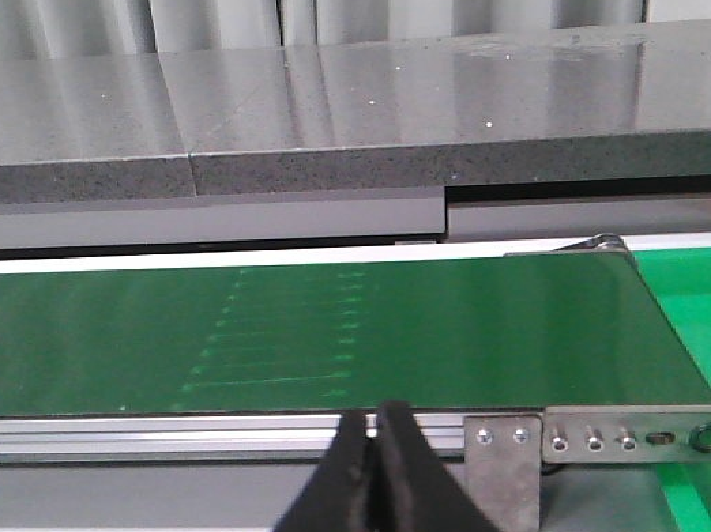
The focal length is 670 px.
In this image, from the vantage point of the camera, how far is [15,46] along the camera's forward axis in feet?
4.003

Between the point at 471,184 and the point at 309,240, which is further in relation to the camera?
the point at 309,240

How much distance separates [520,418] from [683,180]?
1.275ft

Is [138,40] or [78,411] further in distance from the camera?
[138,40]

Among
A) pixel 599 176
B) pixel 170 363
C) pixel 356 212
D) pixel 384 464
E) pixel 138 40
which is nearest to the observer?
pixel 384 464

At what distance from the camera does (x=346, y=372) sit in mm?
328

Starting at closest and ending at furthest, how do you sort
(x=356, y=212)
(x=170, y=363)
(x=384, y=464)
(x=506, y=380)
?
(x=384, y=464) → (x=506, y=380) → (x=170, y=363) → (x=356, y=212)

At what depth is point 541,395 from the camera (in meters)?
0.299

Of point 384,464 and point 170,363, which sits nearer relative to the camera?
point 384,464

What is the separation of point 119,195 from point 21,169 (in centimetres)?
8.7

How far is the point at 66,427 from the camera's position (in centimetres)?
31.6

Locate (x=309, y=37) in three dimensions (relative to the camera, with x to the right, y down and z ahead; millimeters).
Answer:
(-78, -390, 1156)

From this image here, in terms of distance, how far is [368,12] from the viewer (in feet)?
3.748

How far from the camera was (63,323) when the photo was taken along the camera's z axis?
0.393 m

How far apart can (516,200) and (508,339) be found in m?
0.288

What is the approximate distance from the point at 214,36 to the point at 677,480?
108.9 centimetres

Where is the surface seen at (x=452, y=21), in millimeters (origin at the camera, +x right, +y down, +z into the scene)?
(161, -406, 1118)

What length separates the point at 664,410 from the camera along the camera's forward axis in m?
0.282

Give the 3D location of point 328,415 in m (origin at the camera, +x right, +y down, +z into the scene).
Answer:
(-0.012, 0.068, 0.302)

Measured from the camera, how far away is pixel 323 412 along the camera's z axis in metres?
0.304

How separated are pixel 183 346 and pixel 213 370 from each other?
3.3 cm

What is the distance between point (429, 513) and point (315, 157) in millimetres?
517

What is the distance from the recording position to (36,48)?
1.228 m
